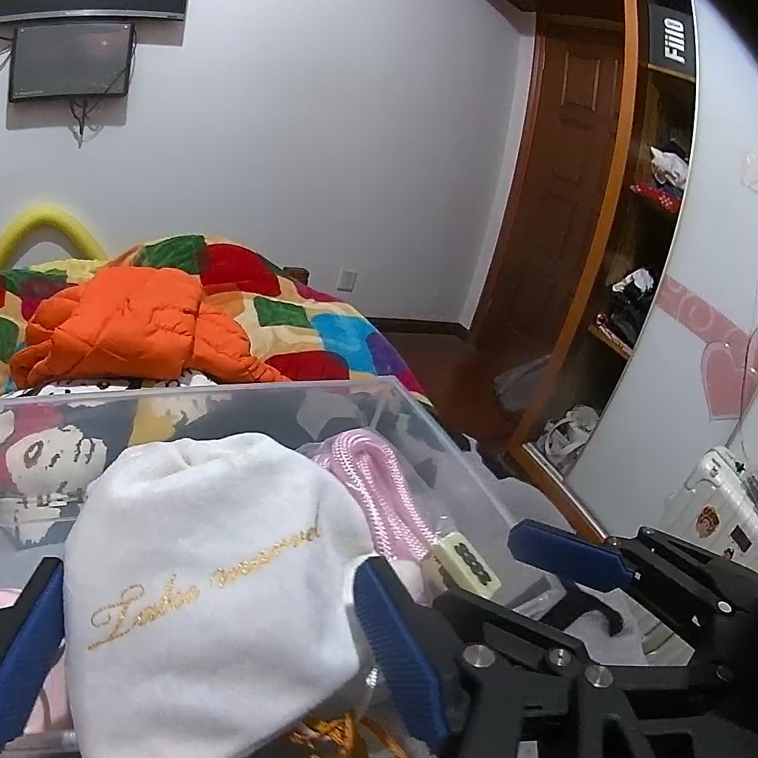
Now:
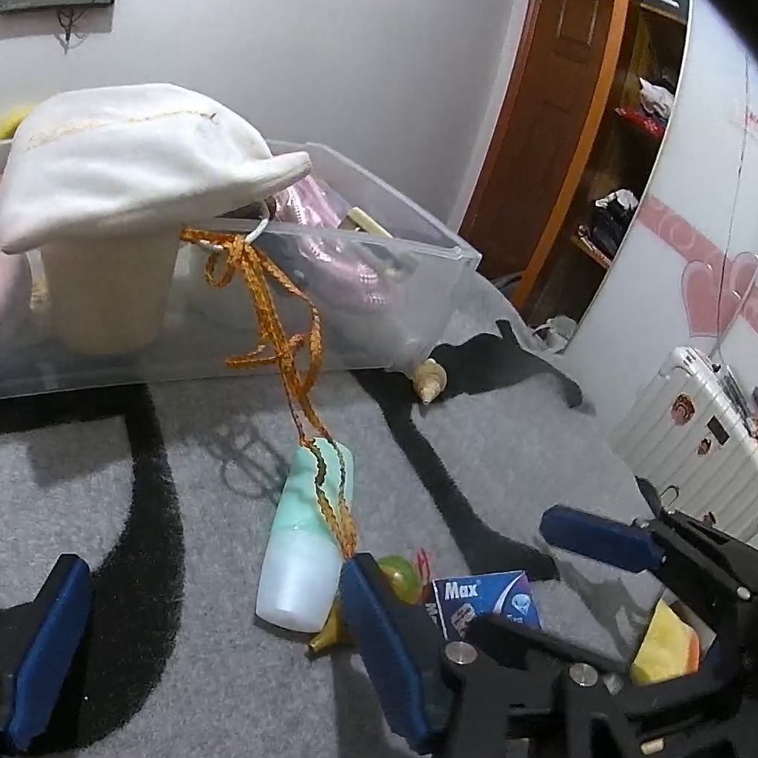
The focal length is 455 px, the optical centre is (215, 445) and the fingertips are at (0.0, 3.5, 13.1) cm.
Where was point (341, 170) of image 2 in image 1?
[409, 421]
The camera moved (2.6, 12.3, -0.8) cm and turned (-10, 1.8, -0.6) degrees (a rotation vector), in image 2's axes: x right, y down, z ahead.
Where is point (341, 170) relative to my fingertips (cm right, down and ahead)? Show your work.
Same point in image 1: (409, 421)
Lens distortion: too large to triangulate
Depth by eye ≈ 23.8 cm
Right of the camera ≈ 7.8 cm
Down from the camera ≈ -17.1 cm
Offset = (right, down, depth) - fingertips = (7.8, -17.1, 23.8) - (0.0, 3.5, 13.1) = (7.8, -20.6, 10.7) cm
Is that point where the fingertips would close? no
